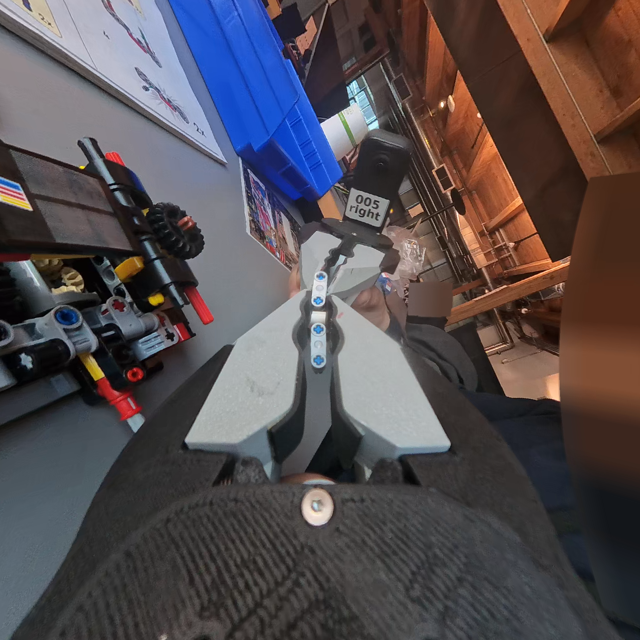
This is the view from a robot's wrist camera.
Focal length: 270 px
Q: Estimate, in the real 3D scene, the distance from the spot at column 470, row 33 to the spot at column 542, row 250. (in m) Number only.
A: 3.428
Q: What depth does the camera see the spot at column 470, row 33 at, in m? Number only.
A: 3.213
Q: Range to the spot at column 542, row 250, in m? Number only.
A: 4.750
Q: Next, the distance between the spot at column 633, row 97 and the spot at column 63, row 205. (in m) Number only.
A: 4.609
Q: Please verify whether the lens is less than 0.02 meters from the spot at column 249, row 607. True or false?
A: False
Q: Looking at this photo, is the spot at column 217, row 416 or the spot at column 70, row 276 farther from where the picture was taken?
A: spot at column 70, row 276
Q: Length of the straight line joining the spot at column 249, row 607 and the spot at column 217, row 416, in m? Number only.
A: 0.039
